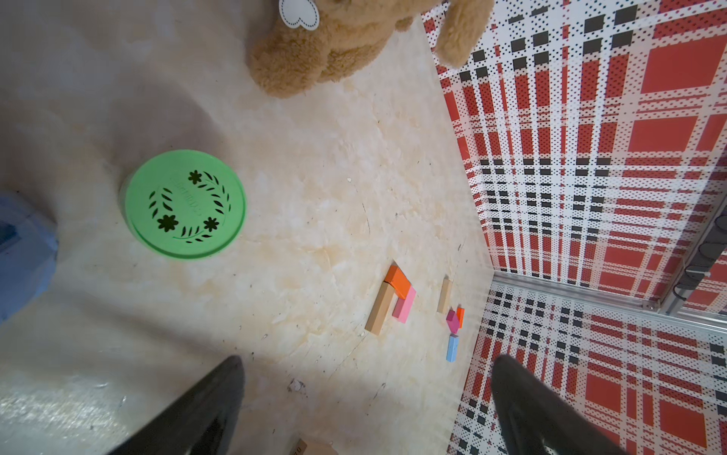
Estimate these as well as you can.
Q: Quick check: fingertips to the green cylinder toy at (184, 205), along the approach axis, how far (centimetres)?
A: The axial distance from the jaws to the green cylinder toy at (184, 205) is 8.8 cm.
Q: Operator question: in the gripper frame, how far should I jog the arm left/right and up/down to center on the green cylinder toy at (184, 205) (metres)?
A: The sideways and vertical offset from the gripper's axis to the green cylinder toy at (184, 205) is 0.116 m left and 0.025 m up.
